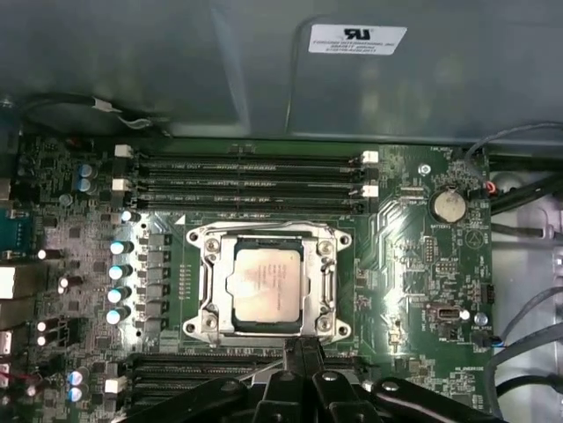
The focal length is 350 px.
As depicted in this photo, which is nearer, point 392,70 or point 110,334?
point 392,70

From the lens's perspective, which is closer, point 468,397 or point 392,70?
point 392,70

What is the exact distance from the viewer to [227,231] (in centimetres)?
21.6

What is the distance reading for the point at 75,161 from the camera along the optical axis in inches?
8.67

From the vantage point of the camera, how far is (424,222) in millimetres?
223

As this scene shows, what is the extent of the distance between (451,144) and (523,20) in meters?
0.127

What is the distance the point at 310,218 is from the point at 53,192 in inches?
6.41

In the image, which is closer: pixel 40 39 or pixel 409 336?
pixel 40 39

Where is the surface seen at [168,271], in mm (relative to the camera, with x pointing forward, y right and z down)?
(216, -69, 35)

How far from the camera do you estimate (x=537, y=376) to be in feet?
0.738

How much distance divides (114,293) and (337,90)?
16.8cm

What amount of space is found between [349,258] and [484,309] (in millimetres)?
92

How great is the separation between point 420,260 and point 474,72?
0.120m

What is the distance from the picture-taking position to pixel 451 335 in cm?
21.6

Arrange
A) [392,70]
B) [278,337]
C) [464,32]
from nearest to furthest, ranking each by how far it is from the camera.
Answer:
[464,32]
[392,70]
[278,337]

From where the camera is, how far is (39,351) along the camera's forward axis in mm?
209

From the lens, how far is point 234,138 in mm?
225

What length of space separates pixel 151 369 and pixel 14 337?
0.079m

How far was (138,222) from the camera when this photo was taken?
8.56 inches

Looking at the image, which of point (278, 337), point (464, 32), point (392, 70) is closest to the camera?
point (464, 32)

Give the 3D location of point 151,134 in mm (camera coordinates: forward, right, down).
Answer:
(219, -81, -51)

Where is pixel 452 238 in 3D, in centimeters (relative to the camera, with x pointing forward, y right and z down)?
(22.2, 11.1, 1.5)

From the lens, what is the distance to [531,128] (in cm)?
18.9
